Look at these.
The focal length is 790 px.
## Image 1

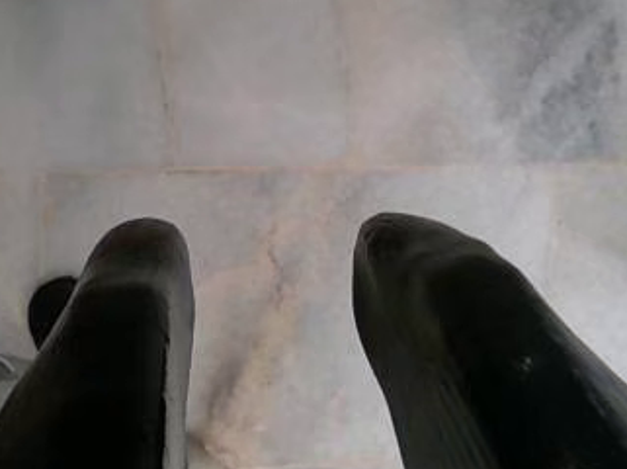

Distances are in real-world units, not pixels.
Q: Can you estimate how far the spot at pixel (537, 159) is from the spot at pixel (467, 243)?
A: about 64.2 centimetres
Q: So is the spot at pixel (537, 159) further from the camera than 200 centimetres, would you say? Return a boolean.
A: false
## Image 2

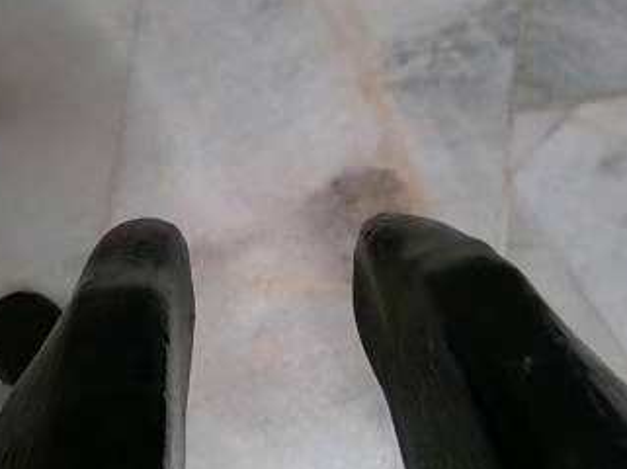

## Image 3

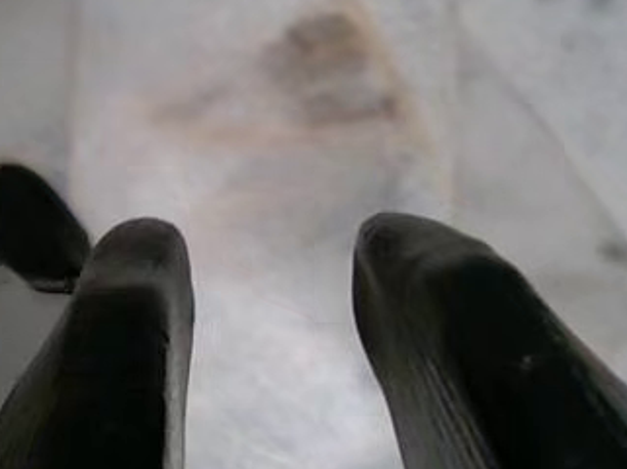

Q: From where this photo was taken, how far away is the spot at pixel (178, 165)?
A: about 65.6 centimetres
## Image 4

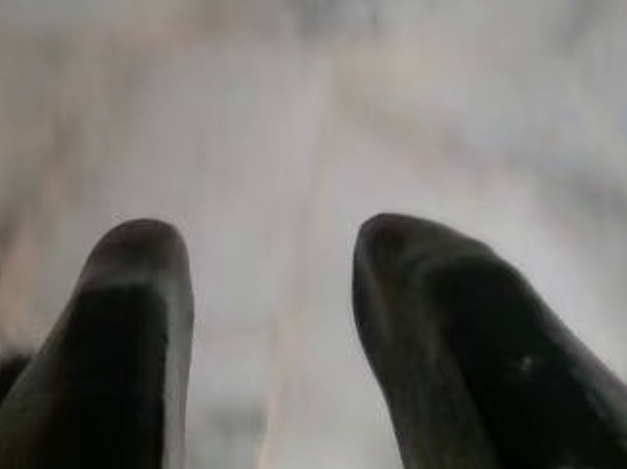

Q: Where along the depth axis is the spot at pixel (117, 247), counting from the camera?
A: about 8.6 centimetres
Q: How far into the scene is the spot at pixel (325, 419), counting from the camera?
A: about 67.8 centimetres
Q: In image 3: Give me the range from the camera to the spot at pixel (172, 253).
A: about 8.8 centimetres
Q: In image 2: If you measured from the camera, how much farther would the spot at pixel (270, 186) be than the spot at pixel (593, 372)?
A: about 60.2 centimetres
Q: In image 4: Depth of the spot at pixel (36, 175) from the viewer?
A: about 64.8 centimetres
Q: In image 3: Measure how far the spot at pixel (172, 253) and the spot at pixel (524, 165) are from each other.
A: about 67.5 centimetres
